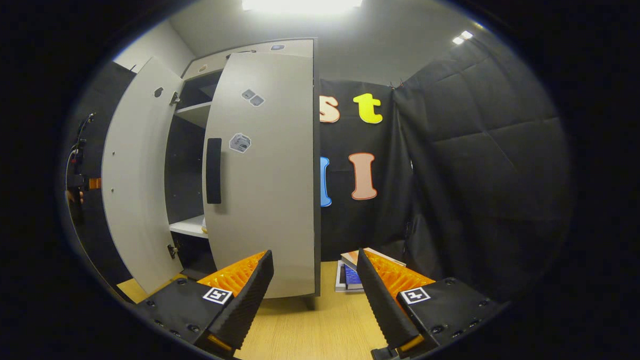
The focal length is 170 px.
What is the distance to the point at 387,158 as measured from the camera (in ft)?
3.304

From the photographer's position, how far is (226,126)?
317 millimetres

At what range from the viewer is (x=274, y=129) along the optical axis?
1.157 feet

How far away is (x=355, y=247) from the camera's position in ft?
3.155

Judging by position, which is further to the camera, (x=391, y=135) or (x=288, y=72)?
(x=391, y=135)

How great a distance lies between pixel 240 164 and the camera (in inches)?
12.90

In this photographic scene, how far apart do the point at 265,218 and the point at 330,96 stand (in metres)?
1.010

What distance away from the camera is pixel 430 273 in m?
0.631

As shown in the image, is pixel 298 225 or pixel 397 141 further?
pixel 397 141

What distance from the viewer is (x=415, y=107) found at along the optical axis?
0.796 meters

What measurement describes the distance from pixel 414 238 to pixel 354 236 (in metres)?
0.384

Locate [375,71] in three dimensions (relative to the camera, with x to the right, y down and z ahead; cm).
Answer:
(44.5, -98.7, 103.5)

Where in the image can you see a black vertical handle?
(214, 170)

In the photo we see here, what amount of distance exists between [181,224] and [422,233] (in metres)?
1.165

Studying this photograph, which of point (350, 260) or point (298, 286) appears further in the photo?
point (350, 260)

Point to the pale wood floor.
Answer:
[305, 332]

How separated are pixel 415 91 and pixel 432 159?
1.598 feet

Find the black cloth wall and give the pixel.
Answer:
[484, 162]

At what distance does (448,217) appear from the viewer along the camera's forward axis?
0.601 metres

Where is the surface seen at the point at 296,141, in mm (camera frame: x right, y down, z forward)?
(-53, -97, 367)
